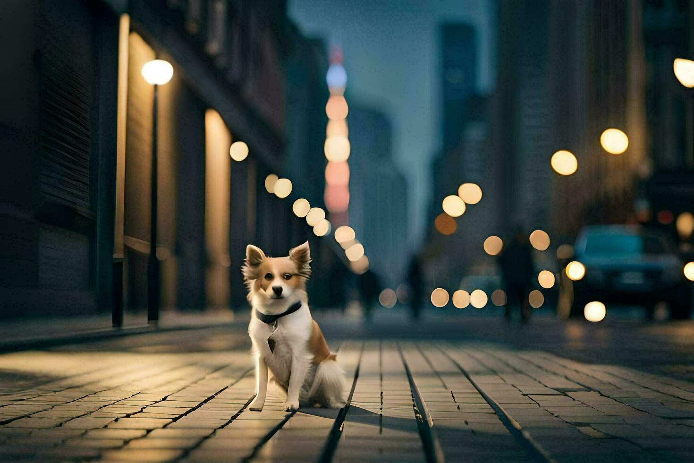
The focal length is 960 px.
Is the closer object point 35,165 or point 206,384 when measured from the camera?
point 206,384

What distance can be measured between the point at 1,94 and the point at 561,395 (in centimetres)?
1042

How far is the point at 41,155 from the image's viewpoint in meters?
15.7

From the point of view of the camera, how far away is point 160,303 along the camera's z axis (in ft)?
90.5

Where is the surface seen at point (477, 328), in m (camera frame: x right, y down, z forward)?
(2.83, 2.11, 20.89)

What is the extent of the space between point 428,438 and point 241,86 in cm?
3329

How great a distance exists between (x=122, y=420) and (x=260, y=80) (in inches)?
1556

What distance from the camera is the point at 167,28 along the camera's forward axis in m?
25.5

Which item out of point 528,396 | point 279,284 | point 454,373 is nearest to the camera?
point 279,284

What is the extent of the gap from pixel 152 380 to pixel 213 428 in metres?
3.02

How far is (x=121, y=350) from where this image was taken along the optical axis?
39.8 ft

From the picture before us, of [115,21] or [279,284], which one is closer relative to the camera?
[279,284]

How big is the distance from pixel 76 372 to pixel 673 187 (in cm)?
4568

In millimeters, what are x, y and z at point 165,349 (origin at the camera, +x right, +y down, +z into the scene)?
(-2378, 1546, 12578)

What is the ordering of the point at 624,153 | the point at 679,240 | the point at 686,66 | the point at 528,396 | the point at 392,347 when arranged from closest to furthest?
1. the point at 528,396
2. the point at 686,66
3. the point at 392,347
4. the point at 679,240
5. the point at 624,153

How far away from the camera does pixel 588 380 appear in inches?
316

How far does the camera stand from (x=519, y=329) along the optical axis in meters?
19.9

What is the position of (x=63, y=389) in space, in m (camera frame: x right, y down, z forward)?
(-2.13, 1.19, 7.22)

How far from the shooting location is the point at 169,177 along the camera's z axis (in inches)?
1105

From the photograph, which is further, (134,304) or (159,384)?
(134,304)

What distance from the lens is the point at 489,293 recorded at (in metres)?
55.1

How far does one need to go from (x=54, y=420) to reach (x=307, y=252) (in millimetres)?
1730

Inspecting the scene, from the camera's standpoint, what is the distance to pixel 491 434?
16.5 feet
